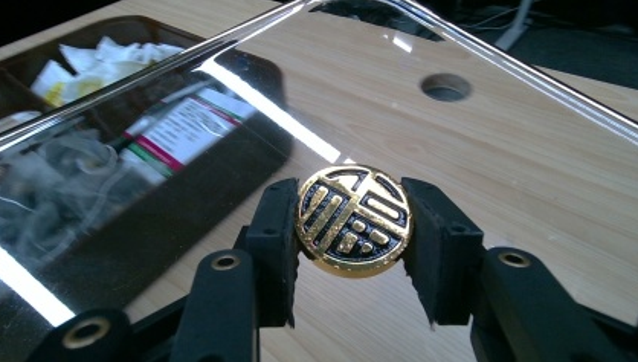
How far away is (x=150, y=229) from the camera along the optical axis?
0.19m

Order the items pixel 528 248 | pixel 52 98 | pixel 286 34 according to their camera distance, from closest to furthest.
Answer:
pixel 528 248 < pixel 52 98 < pixel 286 34

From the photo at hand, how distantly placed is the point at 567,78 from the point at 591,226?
0.18 metres

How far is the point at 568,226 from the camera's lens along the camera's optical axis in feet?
0.72

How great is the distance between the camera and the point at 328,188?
3.77 inches

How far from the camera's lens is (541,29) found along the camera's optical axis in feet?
6.54

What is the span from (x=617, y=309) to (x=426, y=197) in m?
0.18

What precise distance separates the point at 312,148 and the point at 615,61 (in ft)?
7.16

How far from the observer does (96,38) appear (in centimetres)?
34.1

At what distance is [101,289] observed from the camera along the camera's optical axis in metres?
0.18

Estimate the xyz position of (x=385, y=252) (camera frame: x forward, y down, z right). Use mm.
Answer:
(85, 18, 17)

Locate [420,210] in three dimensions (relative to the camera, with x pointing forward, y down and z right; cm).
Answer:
(8.4, 0.7, 2.6)

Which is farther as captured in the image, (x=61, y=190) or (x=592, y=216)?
(x=592, y=216)

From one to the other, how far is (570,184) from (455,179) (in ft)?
0.27

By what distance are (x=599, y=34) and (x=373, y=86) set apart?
91.65 inches

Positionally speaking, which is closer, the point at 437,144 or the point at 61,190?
the point at 61,190

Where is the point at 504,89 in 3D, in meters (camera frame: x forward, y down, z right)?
(0.321, -0.089, 0.181)

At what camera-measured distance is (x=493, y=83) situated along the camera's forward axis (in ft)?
1.08

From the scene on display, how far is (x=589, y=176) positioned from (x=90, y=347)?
0.31m

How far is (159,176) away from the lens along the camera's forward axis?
20.2cm

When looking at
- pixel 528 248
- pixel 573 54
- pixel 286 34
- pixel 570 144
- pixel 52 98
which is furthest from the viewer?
pixel 573 54

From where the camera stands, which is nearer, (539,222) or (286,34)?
(539,222)

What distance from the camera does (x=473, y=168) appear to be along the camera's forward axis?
25.7 centimetres
